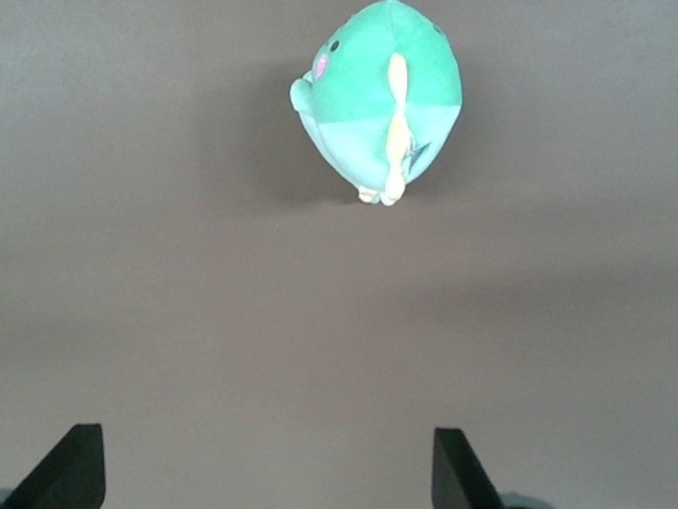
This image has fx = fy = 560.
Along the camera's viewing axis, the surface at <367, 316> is 59 cm out.
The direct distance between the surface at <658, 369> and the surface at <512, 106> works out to 33 cm.
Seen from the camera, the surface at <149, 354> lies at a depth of 58 cm.
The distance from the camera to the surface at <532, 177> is 56 cm.
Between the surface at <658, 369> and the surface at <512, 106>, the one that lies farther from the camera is the surface at <658, 369>.
